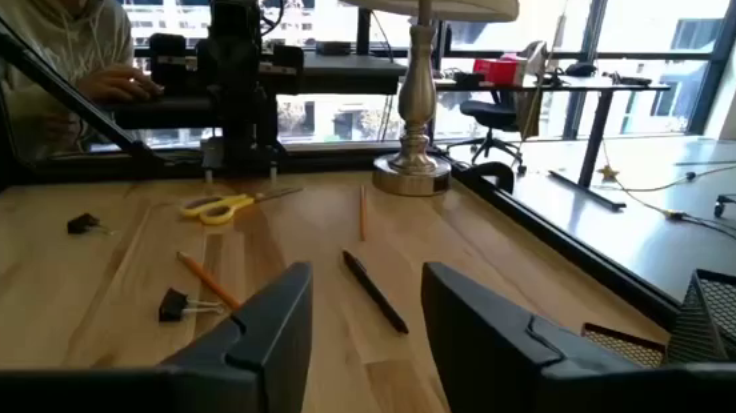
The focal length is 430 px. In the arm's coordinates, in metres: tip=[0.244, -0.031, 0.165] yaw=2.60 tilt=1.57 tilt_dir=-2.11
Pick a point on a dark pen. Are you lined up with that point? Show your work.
Dark pen: at (352, 261)
Spot straight below the gripper: below the picture
Error right in the picture ≈ 0.016 m
Error up in the picture ≈ 0.312 m
Picture right, in the arm's axes = (cos(yaw), sin(yaw)) = (cos(2.60), sin(2.60)) = (-0.857, 0.516)
Picture up, in the arm's axes = (-sin(yaw), cos(yaw)) = (-0.516, -0.857)
Move = error right * picture right + error up * picture up = 0.016 * (-0.857, 0.516) + 0.312 * (-0.516, -0.857) = (-0.175, -0.259) m
Goal = tip + move = (0.244, -0.031) + (-0.175, -0.259) = (0.069, -0.290) m
Length of the move = sqrt((-0.175)^2 + (-0.259)^2) = 0.313 m
Lined up (within 0.02 m)? 0.313 >= 0.02, so no
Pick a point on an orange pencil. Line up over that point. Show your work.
Orange pencil: at (183, 256)
Spot straight below the gripper: below the picture
Error right in the picture ≈ -0.167 m
Error up in the picture ≈ 0.321 m
Picture right, in the arm's axes = (cos(yaw), sin(yaw)) = (cos(2.60), sin(2.60)) = (-0.857, 0.516)
Picture up, in the arm's axes = (-sin(yaw), cos(yaw)) = (-0.516, -0.857)
Move = error right * picture right + error up * picture up = -0.167 * (-0.857, 0.516) + 0.321 * (-0.516, -0.857) = (-0.023, -0.361) m
Goal = tip + move = (0.244, -0.031) + (-0.023, -0.361) = (0.221, -0.392) m
Length of the move = sqrt((-0.023)^2 + (-0.361)^2) = 0.362 m
Lined up before the move (within 0.02 m)? 0.362 >= 0.02, so no
